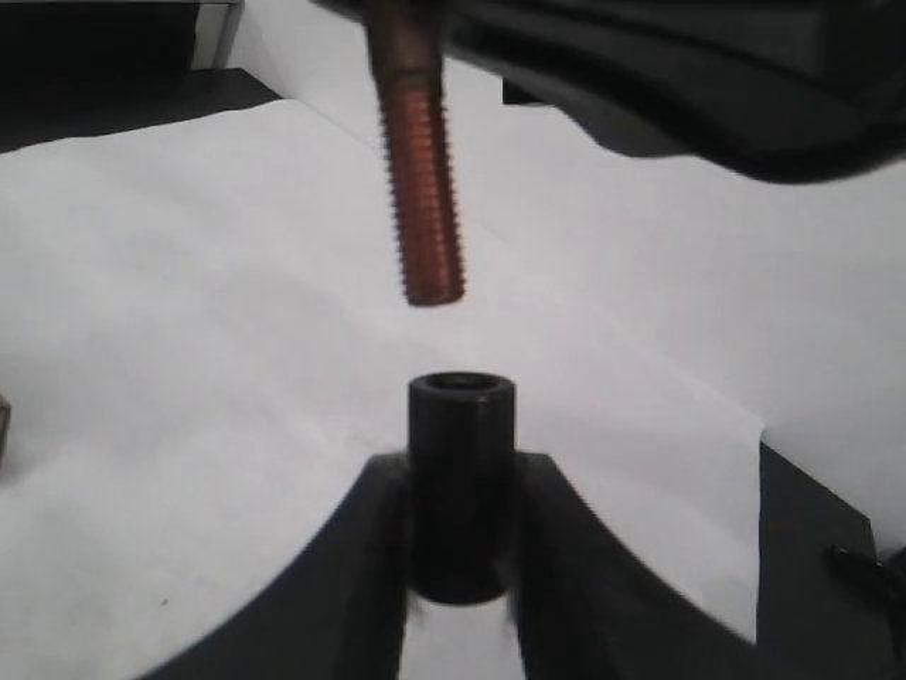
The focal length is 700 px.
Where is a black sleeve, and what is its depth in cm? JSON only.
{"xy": [460, 475], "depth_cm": 10.5}
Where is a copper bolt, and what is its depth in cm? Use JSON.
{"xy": [421, 184], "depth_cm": 10.0}
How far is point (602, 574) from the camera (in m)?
0.08
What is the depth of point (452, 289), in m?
0.10
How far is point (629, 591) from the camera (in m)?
0.08
